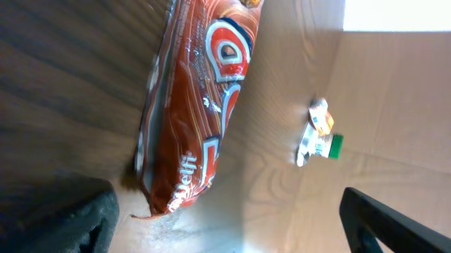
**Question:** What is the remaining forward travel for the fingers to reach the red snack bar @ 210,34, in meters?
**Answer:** 0.036 m.

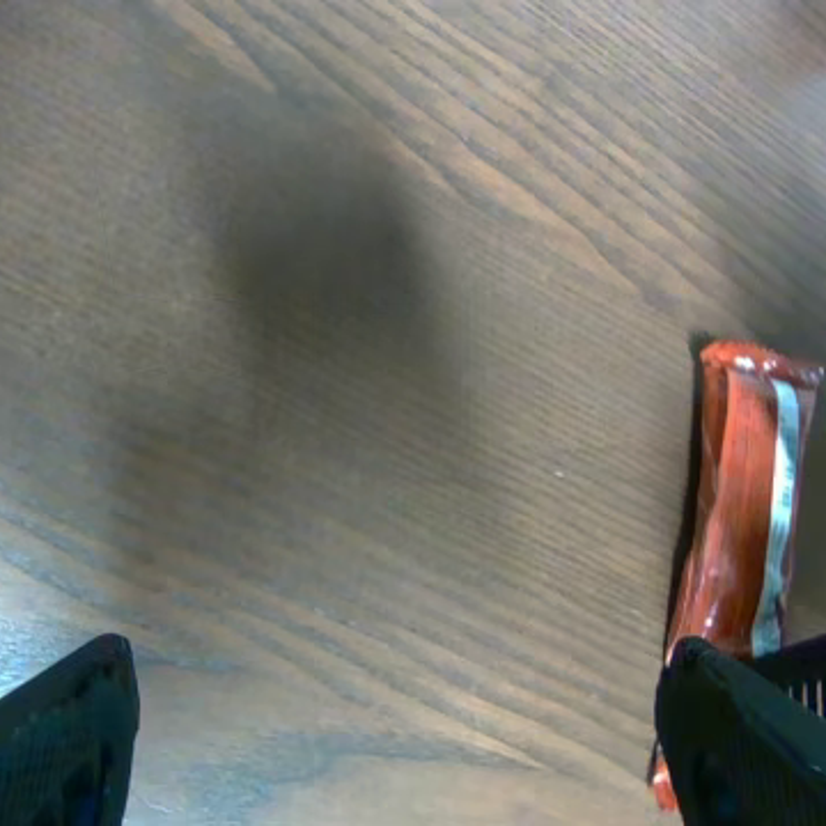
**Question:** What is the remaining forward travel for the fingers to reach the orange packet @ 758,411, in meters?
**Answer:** 0.190 m.

